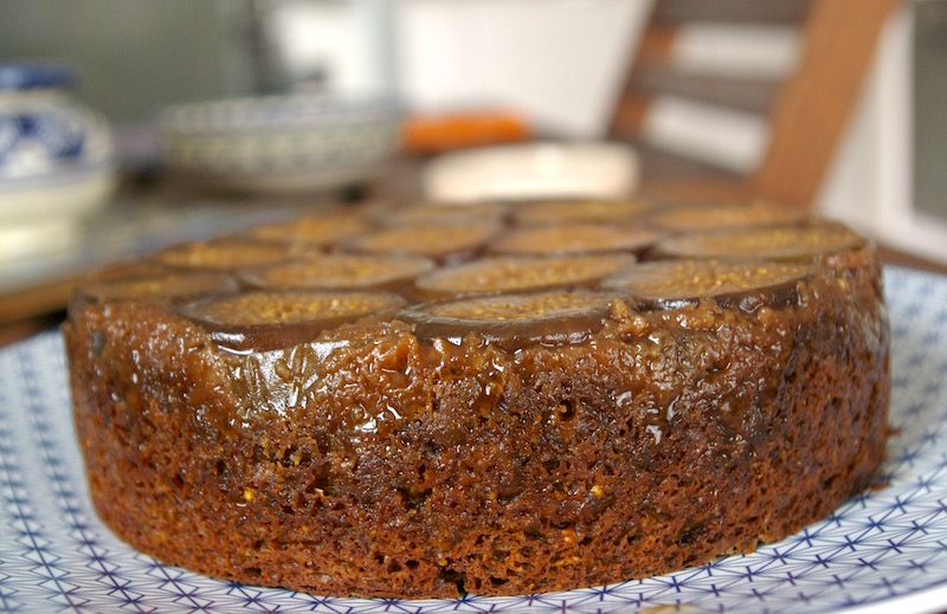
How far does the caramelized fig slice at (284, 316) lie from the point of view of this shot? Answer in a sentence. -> The distance from the camera to the caramelized fig slice at (284, 316) comes out to 33.6 cm.
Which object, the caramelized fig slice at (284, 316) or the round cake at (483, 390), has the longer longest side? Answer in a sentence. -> Between the round cake at (483, 390) and the caramelized fig slice at (284, 316), the bigger item is the round cake.
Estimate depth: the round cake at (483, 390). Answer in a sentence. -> The round cake at (483, 390) lies at roughly 31.9 cm from the camera.
